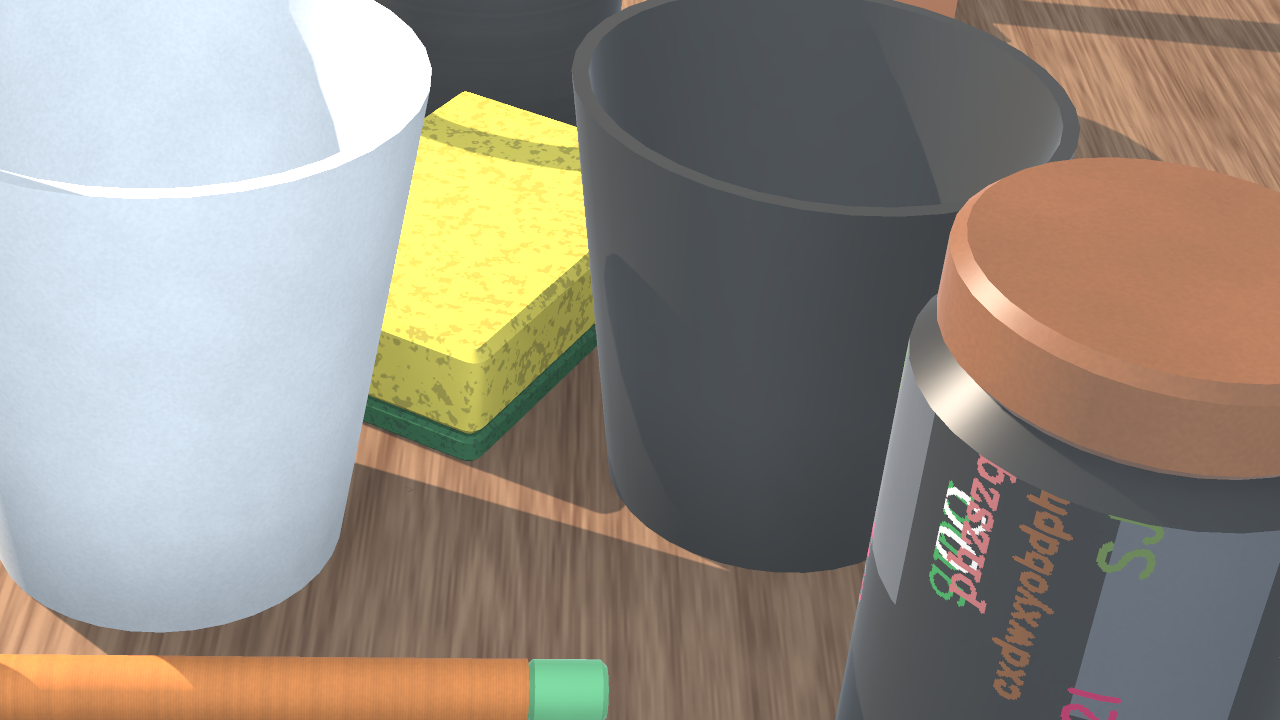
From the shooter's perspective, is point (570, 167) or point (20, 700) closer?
point (20, 700)

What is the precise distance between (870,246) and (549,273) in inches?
4.04

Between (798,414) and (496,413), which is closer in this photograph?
(798,414)

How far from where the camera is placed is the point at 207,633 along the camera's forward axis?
0.37m

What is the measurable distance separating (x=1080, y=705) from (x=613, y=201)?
0.406 feet

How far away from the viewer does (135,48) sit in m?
0.38

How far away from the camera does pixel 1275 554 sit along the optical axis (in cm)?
27.4

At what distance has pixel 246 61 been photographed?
0.38 meters

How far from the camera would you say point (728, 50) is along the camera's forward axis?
41.3cm

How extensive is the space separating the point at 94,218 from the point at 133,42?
0.275 feet

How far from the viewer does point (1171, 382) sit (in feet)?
0.86

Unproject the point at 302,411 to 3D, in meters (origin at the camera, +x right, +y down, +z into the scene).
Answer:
(-0.056, 0.009, 0.347)

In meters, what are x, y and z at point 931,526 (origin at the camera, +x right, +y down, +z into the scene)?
(0.041, 0.023, 0.293)

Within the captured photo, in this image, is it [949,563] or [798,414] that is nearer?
[949,563]

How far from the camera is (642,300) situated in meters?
0.37

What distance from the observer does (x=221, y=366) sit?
12.98 inches

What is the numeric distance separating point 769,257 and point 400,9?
18.4 cm

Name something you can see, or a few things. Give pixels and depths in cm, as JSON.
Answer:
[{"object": "cup", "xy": [774, 288], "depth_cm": 35.0}]
